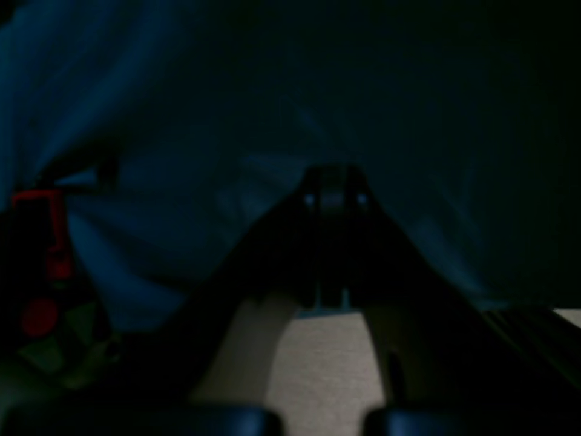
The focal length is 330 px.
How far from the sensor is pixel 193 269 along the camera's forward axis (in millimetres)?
210

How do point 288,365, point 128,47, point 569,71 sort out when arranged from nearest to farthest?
point 569,71
point 128,47
point 288,365

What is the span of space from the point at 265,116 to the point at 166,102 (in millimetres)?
60

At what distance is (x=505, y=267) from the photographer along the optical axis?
6.47 inches

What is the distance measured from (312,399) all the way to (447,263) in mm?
997

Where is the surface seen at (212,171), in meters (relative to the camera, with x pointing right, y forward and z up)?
(-0.045, 0.201, 0.027)

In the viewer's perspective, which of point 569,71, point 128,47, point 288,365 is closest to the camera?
point 569,71

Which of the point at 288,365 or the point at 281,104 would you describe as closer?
the point at 281,104

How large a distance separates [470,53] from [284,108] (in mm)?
101

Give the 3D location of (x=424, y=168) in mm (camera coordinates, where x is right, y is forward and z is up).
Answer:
(72, 170, 27)

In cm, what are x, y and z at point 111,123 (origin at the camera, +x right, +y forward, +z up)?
(-10.5, 21.1, 5.6)

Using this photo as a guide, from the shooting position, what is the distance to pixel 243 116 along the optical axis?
192 mm

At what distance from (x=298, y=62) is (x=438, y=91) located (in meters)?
0.077

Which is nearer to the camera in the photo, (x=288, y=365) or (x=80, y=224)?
(x=80, y=224)

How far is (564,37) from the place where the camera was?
0.145 metres

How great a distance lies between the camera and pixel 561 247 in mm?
156

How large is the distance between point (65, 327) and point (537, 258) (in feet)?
0.912

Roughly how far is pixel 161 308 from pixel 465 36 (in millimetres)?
230

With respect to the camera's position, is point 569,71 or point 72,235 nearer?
point 569,71

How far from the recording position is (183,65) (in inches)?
7.74

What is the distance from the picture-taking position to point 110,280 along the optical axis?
0.706 feet

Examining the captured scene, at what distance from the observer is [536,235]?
0.159m

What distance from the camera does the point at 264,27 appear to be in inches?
7.19
